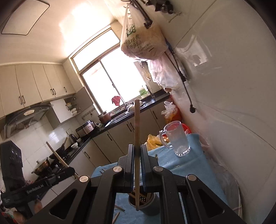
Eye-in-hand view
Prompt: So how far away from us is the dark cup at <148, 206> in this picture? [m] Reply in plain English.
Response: About 0.207 meters.

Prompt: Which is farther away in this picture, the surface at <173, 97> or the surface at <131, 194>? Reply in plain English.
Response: The surface at <173, 97> is further.

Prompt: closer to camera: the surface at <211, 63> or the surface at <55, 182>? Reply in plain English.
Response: The surface at <55, 182>, it seems.

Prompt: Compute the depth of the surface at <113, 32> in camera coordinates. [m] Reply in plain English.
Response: The depth is 1.779 meters.

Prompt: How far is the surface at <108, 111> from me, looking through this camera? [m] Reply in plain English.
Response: It's roughly 2.211 meters from the lens.

